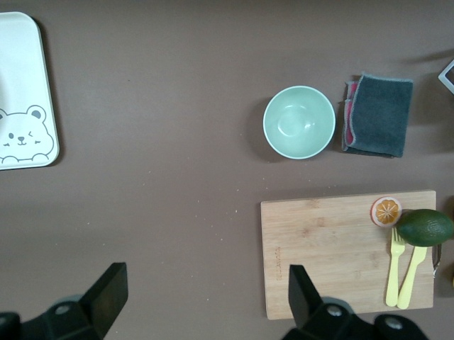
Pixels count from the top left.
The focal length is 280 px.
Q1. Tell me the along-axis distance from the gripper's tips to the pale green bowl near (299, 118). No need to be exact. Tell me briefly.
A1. 34 centimetres ahead.

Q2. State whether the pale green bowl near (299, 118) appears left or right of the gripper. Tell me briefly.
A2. Right, I think.

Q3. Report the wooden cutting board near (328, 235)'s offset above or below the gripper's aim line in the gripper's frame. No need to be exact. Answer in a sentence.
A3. It's 10 centimetres down in the gripper's frame.

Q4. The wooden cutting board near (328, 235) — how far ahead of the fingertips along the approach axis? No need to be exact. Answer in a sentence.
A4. I'd say 34 centimetres.

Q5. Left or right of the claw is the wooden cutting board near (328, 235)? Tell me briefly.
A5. Should be right.

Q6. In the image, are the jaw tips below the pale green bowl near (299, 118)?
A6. Yes.

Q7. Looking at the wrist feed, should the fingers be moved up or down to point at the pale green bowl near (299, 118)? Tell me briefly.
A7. Up.

